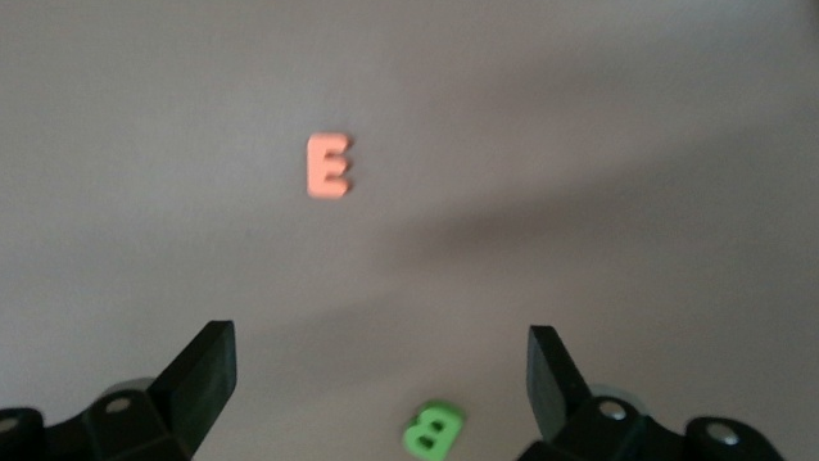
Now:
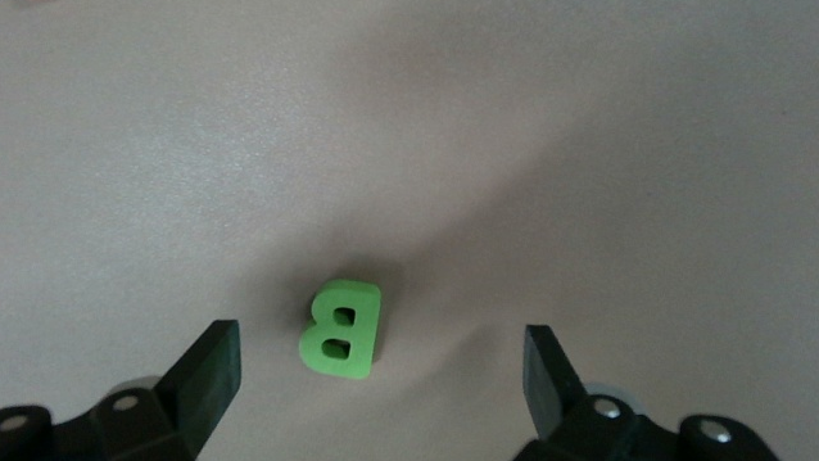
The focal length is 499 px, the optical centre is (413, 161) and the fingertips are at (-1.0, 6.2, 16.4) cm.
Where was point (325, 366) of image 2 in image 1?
[415, 451]
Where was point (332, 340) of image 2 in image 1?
[423, 437]
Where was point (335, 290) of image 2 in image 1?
[433, 411]
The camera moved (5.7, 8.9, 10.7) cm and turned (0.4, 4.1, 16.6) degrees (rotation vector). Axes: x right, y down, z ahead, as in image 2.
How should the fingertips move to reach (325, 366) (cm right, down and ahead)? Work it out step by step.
Match in image 1: (415, 451)
Lens distortion: small
With the camera's turn undone = (415, 451) rotated by (-0.4, -4.1, -16.6) degrees = (463, 447)
Disparity in x = 463 - 325 = 138 px
Pixels from centre = 463 - 413 = 50 px
Depth = (focal length · move right - pixels from centre · move ahead) / disparity = (499 · 5.7 - 50 · 10.7) / 138 = (2844.3 - 535) / 138 = 2309.3 / 138 = 16.7 cm
Right of the camera = (x - centre x) · depth / focal length = (325 - 413) · 16.7 / 499 = -2.9 cm
Down from the camera = (y - centre y) · depth / focal length = (366 - 161) · 16.7 / 499 = 6.9 cm
Offset = (right, down, depth) - fingertips = (-2.9, 6.9, 16.7) - (-1.0, 6.2, 16.4) = (-1.9, 0.7, 0.3) cm
If I closed now, would that point be between the fingertips? yes
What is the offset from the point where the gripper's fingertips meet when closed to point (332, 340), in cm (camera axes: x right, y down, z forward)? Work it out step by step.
Match in image 1: (423, 437)
Lens distortion: small
With the camera's turn undone = (423, 437) rotated by (-0.4, -4.1, -16.6) degrees = (467, 431)
Disparity in x = 467 - 332 = 135 px
Pixels from centre = 467 - 413 = 54 px
Depth = (focal length · move right - pixels from centre · move ahead) / disparity = (499 · 5.7 - 54 · 10.7) / 135 = (2844.3 - 577.8) / 135 = 2266.5 / 135 = 16.8 cm
Right of the camera = (x - centre x) · depth / focal length = (332 - 413) · 16.8 / 499 = -2.7 cm
Down from the camera = (y - centre y) · depth / focal length = (340 - 161) · 16.8 / 499 = 6.0 cm
Offset = (right, down, depth) - fingertips = (-2.7, 6.0, 16.8) - (-1.0, 6.2, 16.4) = (-1.7, -0.2, 0.4) cm
If I closed now, would that point be between the fingertips? yes
